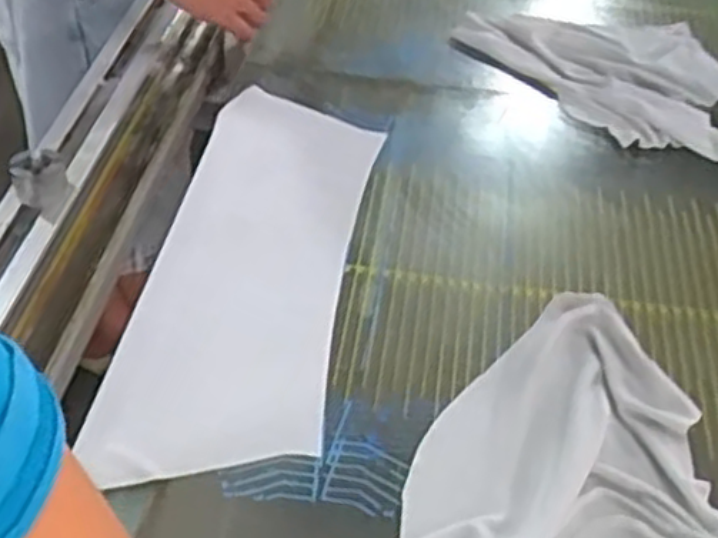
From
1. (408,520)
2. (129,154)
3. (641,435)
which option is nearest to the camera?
(408,520)

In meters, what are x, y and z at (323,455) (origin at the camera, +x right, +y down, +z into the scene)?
(-0.023, 0.118, 0.593)

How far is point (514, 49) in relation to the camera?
3.358 feet

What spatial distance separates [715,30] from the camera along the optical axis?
1082 millimetres

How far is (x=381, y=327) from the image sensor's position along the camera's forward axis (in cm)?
69.6

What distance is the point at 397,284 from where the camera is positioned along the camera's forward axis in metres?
0.73

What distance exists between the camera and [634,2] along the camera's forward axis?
1.12m

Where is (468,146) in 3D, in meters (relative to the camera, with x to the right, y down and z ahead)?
(0.104, -0.116, 0.896)

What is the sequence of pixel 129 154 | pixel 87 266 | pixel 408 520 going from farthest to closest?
pixel 129 154, pixel 87 266, pixel 408 520

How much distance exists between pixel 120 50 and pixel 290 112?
0.18 meters

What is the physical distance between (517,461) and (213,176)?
15.42 inches

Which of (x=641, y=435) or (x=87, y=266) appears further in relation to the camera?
(x=87, y=266)

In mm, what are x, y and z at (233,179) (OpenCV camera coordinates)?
(-110, -79, 833)

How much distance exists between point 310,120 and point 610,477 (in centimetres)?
46.6

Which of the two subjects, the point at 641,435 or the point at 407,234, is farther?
the point at 407,234

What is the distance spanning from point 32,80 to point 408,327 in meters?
0.60

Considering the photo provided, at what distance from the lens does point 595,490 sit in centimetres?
58.0

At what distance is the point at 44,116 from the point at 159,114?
0.788ft

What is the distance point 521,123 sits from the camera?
0.93m

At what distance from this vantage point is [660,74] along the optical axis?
970mm

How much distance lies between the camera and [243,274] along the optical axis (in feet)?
2.43

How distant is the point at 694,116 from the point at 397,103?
0.937 ft

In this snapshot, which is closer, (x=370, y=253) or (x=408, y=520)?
(x=408, y=520)
